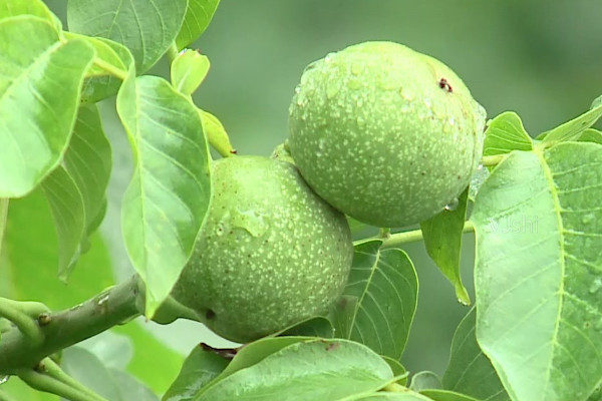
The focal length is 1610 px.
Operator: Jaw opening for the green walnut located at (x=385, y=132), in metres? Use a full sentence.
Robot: To fit around the green walnut located at (x=385, y=132), the fingers should spread 0.047 meters.
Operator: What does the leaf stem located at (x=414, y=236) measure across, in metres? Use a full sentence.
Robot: A gripper closing on the leaf stem located at (x=414, y=236) needs an opening of about 0.003 meters.
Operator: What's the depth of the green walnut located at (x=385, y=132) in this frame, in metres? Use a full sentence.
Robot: The camera's distance to the green walnut located at (x=385, y=132) comes out to 0.388 meters.
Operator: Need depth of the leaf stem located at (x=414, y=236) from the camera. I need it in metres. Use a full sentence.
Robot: The leaf stem located at (x=414, y=236) lies at roughly 0.449 meters from the camera.
